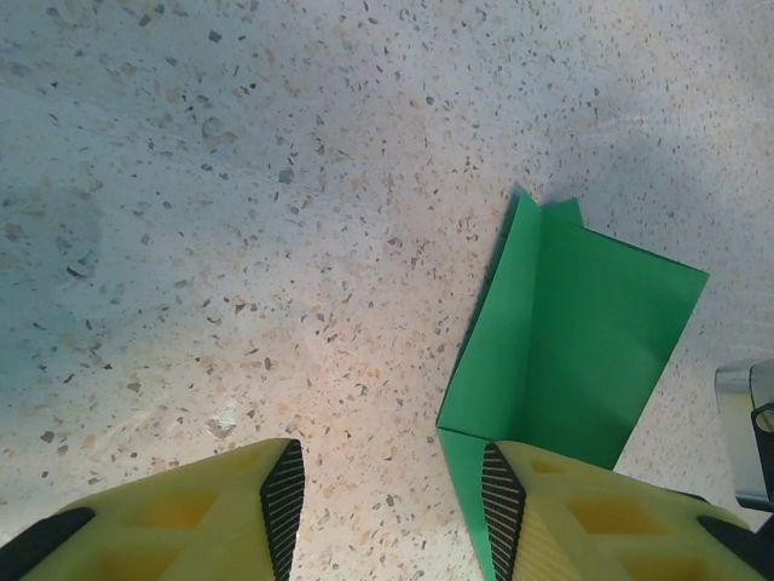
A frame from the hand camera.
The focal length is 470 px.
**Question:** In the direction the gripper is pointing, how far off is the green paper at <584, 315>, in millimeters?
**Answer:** Looks like 108 mm.

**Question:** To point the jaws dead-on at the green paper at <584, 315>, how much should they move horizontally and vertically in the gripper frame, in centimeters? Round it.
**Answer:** It's 8 cm to the right and 3 cm down.

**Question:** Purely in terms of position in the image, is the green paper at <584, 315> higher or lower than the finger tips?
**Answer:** The green paper at <584, 315> is higher in the image.

